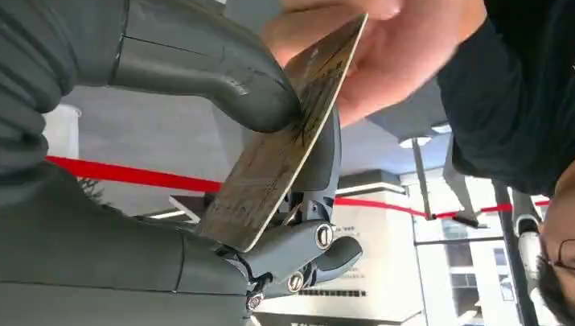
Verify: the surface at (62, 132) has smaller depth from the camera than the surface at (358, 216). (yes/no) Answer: Yes
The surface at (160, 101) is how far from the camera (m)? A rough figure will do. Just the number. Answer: 2.6
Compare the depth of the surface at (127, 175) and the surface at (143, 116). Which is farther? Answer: surface at (143, 116)
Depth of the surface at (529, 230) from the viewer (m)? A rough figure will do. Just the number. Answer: 1.5
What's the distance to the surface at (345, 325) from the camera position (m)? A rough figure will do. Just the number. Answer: 5.2
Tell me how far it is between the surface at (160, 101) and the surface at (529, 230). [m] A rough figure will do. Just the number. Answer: 2.4
